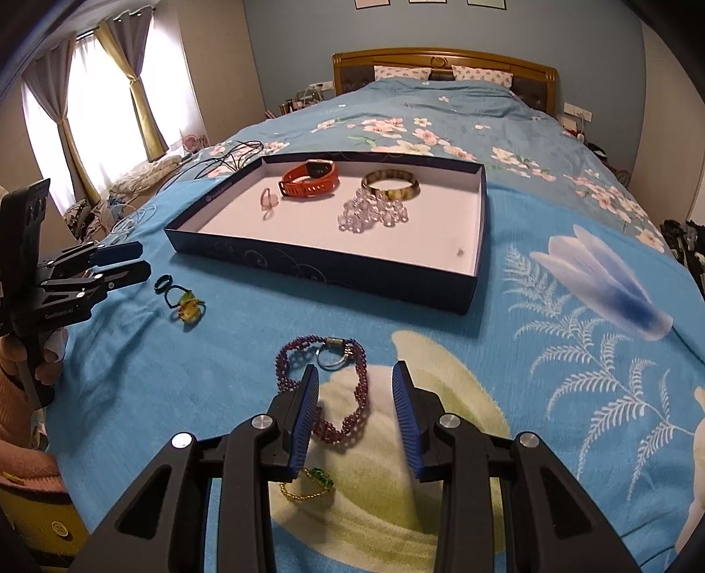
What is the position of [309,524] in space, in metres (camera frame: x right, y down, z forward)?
(-0.020, 0.097, 0.090)

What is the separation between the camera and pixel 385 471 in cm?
10.4

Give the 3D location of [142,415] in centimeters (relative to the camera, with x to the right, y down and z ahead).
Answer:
(-14.1, 7.4, 12.9)

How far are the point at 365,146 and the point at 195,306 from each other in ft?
1.61

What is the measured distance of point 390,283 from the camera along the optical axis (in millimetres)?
160

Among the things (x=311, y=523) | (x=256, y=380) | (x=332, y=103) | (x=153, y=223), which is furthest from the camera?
(x=332, y=103)

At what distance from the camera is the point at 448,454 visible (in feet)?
0.21

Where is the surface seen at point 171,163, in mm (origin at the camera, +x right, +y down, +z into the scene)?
(-1529, -1189, 1654)

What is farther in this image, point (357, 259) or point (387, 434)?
point (357, 259)

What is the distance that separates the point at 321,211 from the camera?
253 millimetres

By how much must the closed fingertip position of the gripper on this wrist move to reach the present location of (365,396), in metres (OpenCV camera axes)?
(0.005, 0.009, 0.001)

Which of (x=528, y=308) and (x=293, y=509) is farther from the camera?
(x=528, y=308)

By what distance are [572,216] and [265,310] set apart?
317mm

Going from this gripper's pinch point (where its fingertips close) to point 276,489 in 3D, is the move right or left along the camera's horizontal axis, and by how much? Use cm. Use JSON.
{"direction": "left", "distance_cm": 3.7}

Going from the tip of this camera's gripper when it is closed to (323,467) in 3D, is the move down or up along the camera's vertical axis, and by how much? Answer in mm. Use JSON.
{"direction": "down", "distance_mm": 39}

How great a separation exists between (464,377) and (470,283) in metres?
0.05

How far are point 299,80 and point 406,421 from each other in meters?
2.91

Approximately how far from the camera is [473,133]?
28.23 inches

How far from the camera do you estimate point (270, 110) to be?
2.28 meters

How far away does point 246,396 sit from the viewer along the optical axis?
5.41 inches

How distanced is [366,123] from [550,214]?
62.2cm

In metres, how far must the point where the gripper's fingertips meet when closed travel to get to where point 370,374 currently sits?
0.01

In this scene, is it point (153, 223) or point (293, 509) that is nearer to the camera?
point (293, 509)

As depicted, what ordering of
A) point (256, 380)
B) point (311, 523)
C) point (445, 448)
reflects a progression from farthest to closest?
point (256, 380)
point (311, 523)
point (445, 448)

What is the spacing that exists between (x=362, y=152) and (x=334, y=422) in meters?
0.29

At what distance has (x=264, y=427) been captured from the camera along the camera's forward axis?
6.9cm

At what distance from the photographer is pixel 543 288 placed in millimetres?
159
